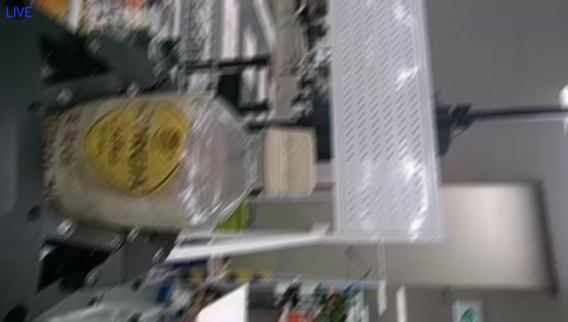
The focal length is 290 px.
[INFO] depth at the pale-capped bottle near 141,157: 3.9 in.
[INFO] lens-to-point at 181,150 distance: 3.8 in.
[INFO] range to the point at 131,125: 3.9 in.
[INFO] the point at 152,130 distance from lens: 3.9 in.
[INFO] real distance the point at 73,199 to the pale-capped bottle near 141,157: 1.3 in.
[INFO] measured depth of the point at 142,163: 3.9 in.
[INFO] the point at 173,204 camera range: 4.0 in.
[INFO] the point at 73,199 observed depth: 4.1 in.
